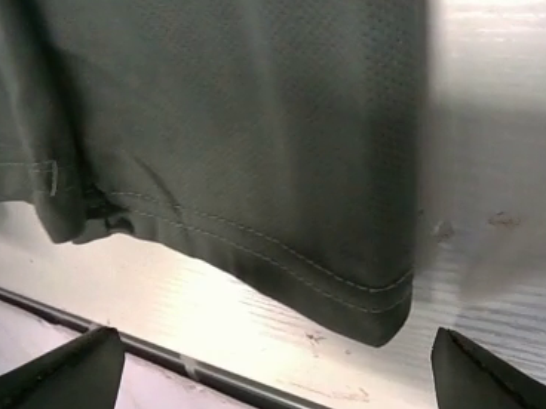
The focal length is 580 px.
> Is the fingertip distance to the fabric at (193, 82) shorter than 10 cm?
Yes
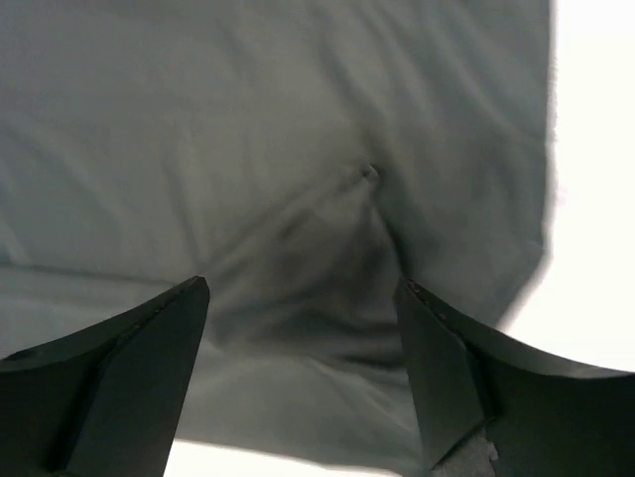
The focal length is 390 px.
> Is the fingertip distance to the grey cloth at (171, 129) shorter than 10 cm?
No
